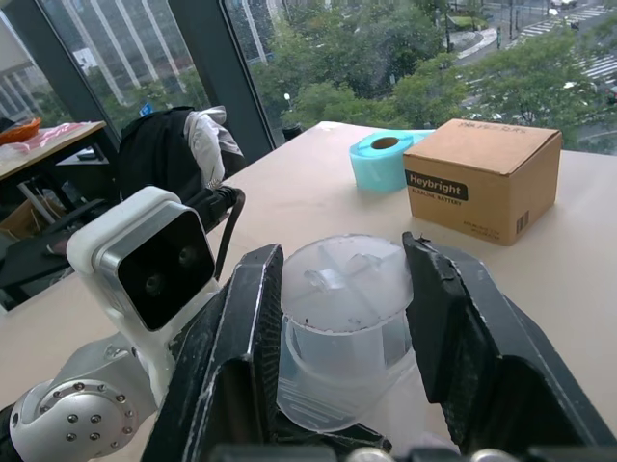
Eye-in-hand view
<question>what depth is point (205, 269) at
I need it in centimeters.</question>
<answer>16.6 centimeters.</answer>
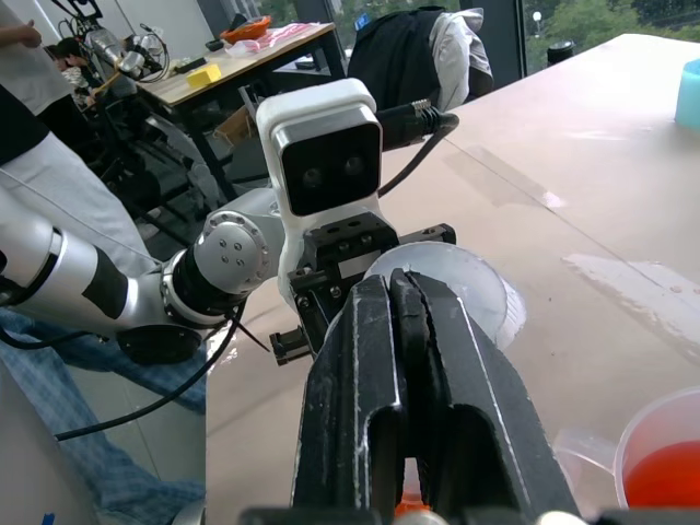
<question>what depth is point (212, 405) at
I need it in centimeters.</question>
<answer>37.8 centimeters.</answer>
